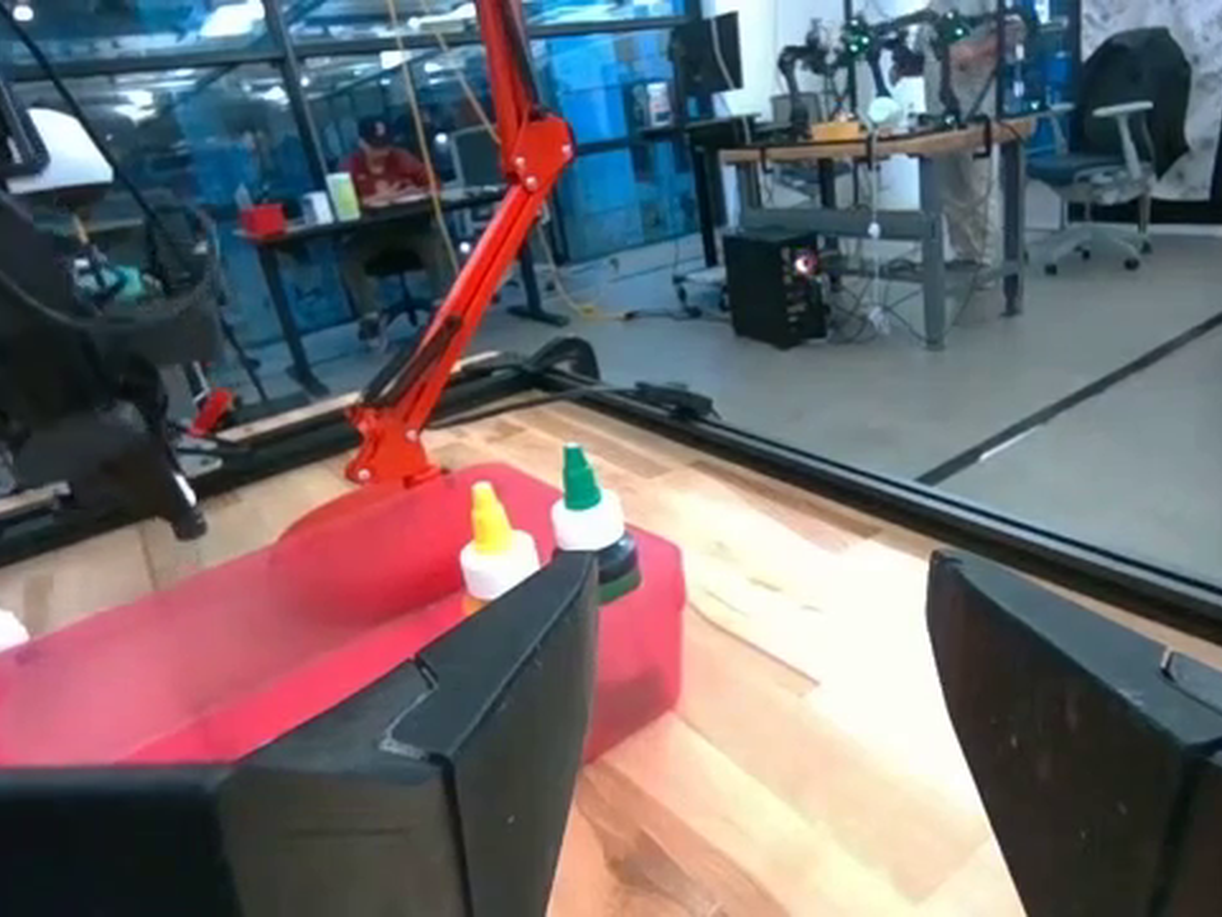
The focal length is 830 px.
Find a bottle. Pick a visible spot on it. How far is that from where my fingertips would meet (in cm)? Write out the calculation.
Where the fingertips would meet: pixel (781, 602), depth ≈ 10.9 cm
Bottle: pixel (497, 556), depth ≈ 29.8 cm
Ahead = object depth − fingertip depth = 29.8 − 10.9 = 18.9 cm
Right of the fingertips ≈ -8.4 cm
Down from the fingertips ≈ 1.6 cm
Total distance = √(ahead² + right² + down²) = √(18.9² + (-8.4)² + 1.6²) = 20.7 cm
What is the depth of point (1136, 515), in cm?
196.2
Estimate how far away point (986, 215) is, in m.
3.52
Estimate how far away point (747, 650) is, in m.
0.39
